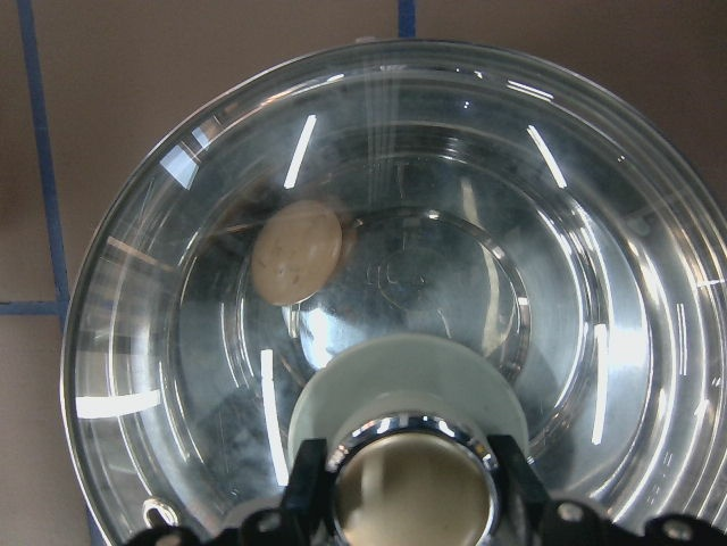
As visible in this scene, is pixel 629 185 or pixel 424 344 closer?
pixel 424 344

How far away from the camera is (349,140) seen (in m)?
0.222

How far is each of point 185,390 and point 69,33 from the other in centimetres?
24.9

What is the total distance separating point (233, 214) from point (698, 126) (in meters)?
0.264

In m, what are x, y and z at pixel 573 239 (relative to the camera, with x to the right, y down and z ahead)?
(0.094, -0.014, 0.244)

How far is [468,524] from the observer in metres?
0.130

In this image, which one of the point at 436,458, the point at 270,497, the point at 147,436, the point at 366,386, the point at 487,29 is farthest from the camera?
the point at 487,29

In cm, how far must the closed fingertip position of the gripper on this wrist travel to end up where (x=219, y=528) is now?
11.0

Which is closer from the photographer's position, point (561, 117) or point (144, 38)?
point (561, 117)

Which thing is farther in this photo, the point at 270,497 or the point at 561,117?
the point at 270,497

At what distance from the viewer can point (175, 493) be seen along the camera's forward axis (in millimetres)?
218

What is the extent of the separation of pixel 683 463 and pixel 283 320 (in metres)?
0.190

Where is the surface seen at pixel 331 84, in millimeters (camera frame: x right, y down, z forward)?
(-14, -68, 193)

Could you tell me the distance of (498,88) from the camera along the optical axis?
0.189 m

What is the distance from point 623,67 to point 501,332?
167 millimetres

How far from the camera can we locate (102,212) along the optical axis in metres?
0.348

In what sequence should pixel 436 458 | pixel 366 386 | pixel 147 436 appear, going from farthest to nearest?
pixel 147 436 > pixel 366 386 > pixel 436 458

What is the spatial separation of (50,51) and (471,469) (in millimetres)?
360

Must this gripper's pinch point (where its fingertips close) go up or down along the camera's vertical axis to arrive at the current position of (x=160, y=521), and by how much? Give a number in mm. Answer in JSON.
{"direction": "down", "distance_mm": 41}

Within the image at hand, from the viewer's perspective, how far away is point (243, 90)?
18.6 cm

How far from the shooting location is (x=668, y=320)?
0.200 m

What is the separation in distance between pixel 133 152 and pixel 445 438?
0.962ft

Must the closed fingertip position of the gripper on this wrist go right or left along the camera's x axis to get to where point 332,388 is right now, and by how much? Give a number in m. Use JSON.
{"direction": "left", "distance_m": 0.022}

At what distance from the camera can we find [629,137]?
0.179 metres

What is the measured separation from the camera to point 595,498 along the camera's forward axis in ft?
0.739

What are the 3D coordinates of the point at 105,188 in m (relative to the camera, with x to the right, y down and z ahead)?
(-0.174, -0.053, 0.345)

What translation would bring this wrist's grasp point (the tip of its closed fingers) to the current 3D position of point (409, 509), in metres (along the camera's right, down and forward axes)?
(-0.001, -0.001, -0.029)
